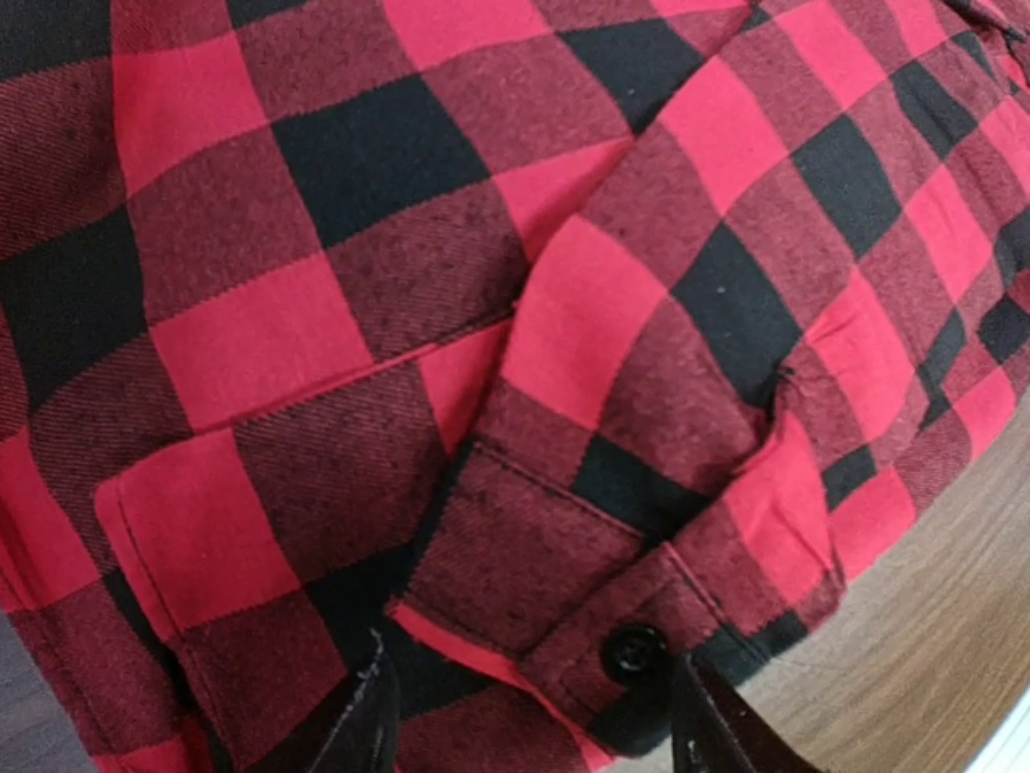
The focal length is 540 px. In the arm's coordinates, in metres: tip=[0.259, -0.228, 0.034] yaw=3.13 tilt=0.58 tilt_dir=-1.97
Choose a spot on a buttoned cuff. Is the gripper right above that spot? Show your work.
Buttoned cuff: pixel (644, 646)
Going straight down, the gripper lands at: (527, 671)
Error right in the picture ≈ 0.020 m
Error up in the picture ≈ 0.006 m
Picture right, in the arm's axes = (cos(yaw), sin(yaw)) = (cos(3.13), sin(3.13)) = (-1.000, 0.012)
Picture up, in the arm's axes = (-sin(yaw), cos(yaw)) = (-0.012, -1.000)
Move = error right · picture right + error up · picture up = 0.020 · (-1.000, 0.012) + 0.006 · (-0.012, -1.000) = (-0.020, -0.006) m
Goal = tip + move = (0.259, -0.228) + (-0.020, -0.006) = (0.239, -0.234) m
Length of the move = √((-0.020)² + (-0.006)²) = 0.021 m
Lined up (within 0.02 m)? 0.021 ≥ 0.02, so no
